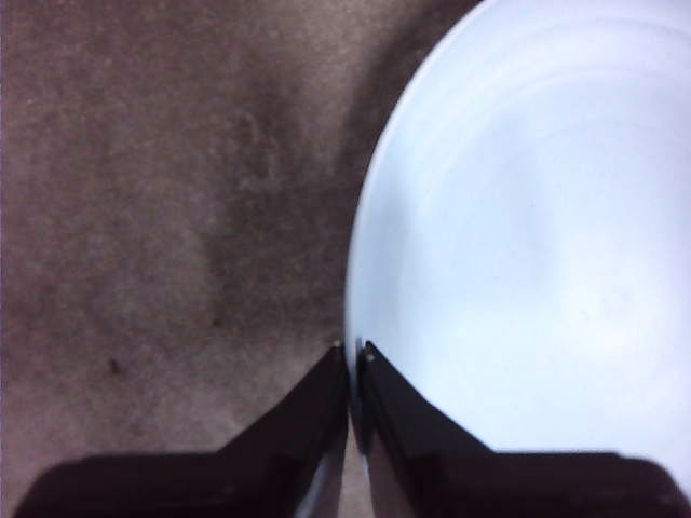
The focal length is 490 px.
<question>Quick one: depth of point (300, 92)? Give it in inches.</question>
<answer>5.5</answer>
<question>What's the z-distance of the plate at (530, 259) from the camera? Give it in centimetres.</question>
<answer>14.8</answer>
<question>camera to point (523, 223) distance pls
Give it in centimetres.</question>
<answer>14.6</answer>
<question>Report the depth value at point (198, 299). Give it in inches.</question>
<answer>5.4</answer>
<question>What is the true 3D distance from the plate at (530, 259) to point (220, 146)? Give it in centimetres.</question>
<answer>9.6</answer>
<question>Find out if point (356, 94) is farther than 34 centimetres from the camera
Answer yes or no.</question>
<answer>no</answer>
